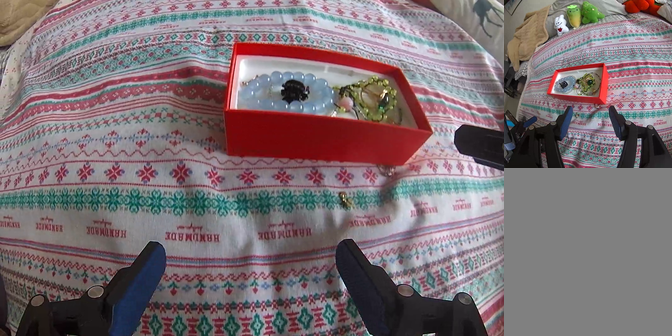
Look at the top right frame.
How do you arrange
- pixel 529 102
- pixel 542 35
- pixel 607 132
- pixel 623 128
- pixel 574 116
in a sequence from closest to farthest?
1. pixel 623 128
2. pixel 607 132
3. pixel 574 116
4. pixel 529 102
5. pixel 542 35

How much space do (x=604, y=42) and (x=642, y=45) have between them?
0.159m

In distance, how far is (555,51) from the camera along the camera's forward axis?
1.409ft

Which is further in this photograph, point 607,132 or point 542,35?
point 542,35

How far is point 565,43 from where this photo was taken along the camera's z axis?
1.334 feet

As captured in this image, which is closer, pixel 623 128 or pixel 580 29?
pixel 623 128

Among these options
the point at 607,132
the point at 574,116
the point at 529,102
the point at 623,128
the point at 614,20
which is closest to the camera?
the point at 623,128

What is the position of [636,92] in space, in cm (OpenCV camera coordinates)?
(12.5, 2.2, 17.5)

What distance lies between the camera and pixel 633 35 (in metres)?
0.248

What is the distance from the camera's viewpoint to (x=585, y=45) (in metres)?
0.338

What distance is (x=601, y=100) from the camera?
17.1 cm

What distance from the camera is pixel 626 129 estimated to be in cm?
6.5

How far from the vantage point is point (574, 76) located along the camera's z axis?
9.69 inches

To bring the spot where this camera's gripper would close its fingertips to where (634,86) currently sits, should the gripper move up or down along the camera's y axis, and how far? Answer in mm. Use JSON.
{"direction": "up", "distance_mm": 37}

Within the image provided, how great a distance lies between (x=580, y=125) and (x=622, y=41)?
339 millimetres

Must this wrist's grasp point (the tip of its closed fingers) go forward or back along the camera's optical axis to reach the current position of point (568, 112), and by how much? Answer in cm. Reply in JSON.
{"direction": "back", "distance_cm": 2.8}

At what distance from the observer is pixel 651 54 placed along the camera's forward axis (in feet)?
0.645

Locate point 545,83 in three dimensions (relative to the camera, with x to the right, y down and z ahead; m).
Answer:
(-0.192, -0.004, 0.329)

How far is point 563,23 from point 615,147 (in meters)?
0.788

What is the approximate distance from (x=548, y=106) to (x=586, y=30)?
40.7 cm

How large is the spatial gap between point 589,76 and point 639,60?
6.54 inches

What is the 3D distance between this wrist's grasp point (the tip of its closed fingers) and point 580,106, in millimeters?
109

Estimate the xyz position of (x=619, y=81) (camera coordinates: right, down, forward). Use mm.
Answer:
(89, -7, 215)

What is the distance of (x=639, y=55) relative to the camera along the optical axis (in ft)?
0.702

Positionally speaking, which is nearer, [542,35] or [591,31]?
[591,31]

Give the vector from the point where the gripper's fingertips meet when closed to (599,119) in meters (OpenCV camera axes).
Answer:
(0.022, 0.046, 0.056)

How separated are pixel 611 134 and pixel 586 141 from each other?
0.227 feet
